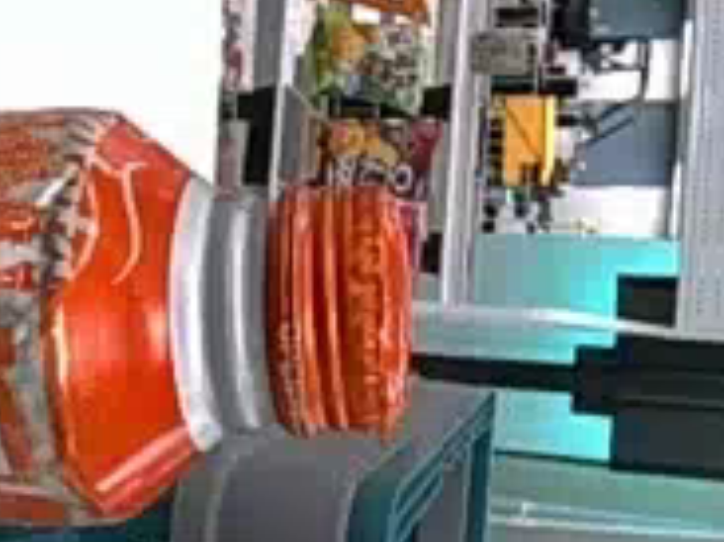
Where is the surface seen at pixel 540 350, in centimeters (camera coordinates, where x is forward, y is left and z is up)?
(208.6, -41.5, -19.0)

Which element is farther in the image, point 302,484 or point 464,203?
point 464,203

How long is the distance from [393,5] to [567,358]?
0.938 m

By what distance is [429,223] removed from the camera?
155.7 cm

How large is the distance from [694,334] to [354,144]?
0.634 m

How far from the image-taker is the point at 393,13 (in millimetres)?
1536

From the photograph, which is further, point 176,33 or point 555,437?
point 555,437

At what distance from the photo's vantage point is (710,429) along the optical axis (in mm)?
1437

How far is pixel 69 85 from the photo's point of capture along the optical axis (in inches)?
20.17

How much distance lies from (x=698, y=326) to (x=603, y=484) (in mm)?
845

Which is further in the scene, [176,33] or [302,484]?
[176,33]

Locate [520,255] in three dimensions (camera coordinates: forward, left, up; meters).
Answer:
(2.040, -0.358, 0.034)

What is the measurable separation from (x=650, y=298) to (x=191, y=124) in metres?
1.065

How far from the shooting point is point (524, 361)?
146.2cm

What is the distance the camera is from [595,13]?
858.8cm

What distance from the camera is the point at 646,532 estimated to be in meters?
2.100

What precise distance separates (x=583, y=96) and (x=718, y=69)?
278.61 inches

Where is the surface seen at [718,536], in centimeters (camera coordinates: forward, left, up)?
(194.8, -78.0, -58.9)

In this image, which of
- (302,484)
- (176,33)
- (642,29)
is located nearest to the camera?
(302,484)

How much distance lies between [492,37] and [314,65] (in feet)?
0.959

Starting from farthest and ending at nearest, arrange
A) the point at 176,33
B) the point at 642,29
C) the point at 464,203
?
the point at 642,29
the point at 464,203
the point at 176,33

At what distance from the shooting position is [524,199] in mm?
8124

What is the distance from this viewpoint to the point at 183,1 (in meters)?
0.645
